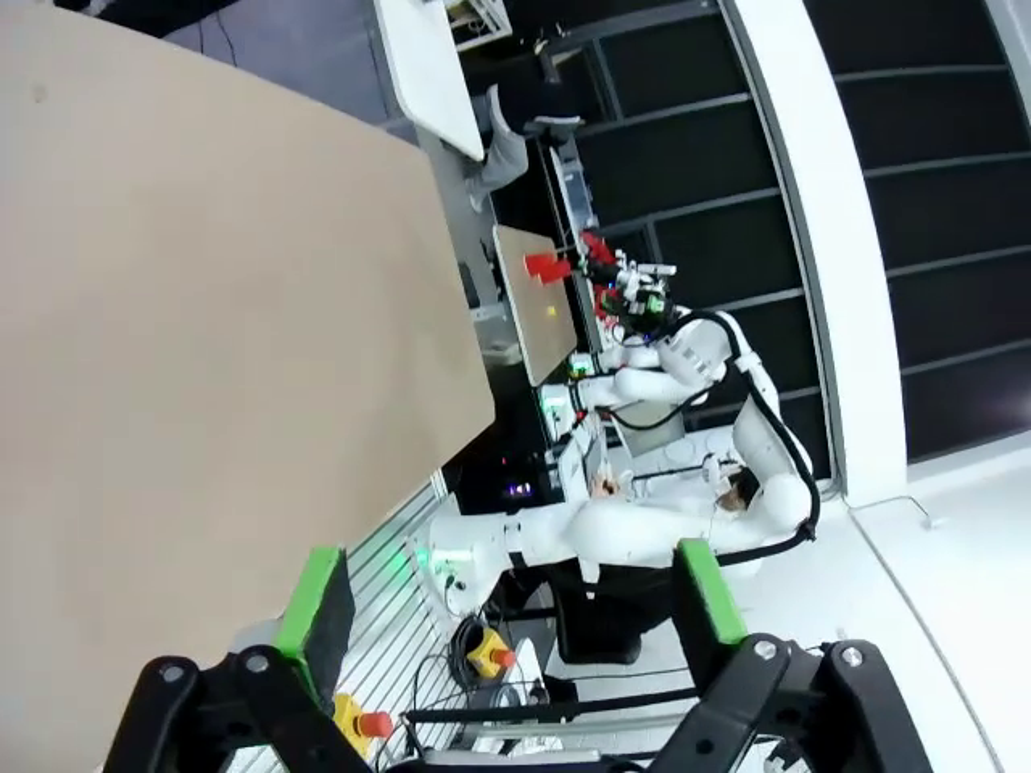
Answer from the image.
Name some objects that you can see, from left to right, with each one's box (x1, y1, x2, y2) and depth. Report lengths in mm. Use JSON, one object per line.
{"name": "white table", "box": [374, 0, 485, 161], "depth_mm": 1283}
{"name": "white table", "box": [493, 225, 577, 386], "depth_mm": 2650}

